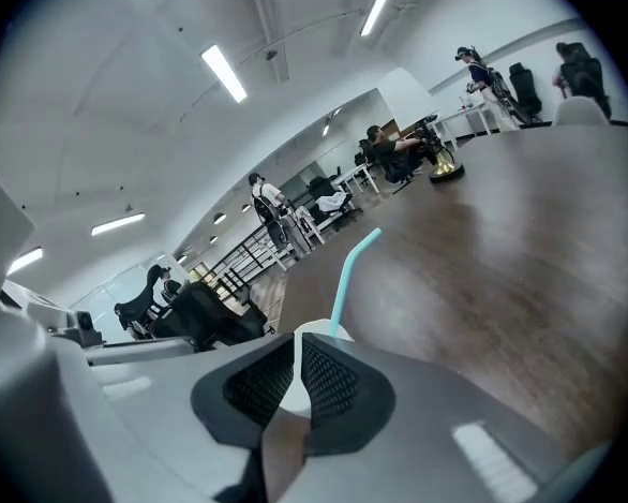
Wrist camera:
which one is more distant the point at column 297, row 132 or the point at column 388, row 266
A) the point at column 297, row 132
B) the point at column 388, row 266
A
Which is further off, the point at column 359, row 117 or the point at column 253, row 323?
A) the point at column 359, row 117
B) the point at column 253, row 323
A
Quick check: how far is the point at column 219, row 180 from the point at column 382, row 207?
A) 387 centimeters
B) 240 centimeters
A
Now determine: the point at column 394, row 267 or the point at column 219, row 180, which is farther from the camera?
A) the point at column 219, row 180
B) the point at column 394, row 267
A
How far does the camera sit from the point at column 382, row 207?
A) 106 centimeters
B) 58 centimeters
B
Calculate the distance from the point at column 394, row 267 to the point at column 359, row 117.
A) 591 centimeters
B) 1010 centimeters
A
